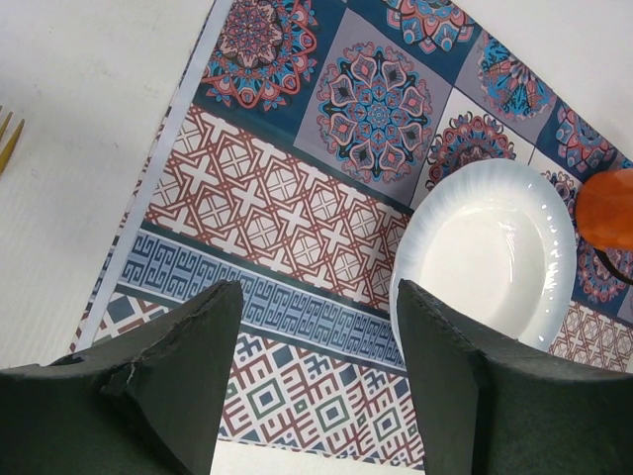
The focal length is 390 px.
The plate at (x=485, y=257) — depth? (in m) The camera depth at the plate at (x=485, y=257) is 0.362 meters.
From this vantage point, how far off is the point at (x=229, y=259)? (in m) From the viewpoint of this photo, the point at (x=229, y=259) is 0.279 meters away.
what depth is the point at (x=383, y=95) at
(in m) The camera sees the point at (x=383, y=95) at a depth of 0.311 meters.
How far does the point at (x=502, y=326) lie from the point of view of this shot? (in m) From the lens, the point at (x=502, y=326) is about 0.372 meters away.
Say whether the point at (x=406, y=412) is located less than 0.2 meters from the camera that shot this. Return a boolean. False
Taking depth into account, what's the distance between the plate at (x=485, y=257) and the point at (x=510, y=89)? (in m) The distance from the plate at (x=485, y=257) to the point at (x=510, y=89) is 0.160 meters.
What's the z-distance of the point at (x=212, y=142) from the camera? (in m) The image puts the point at (x=212, y=142) at a depth of 0.265 meters.
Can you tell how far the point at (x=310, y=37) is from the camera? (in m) Looking through the camera, the point at (x=310, y=37) is about 0.282 meters away.
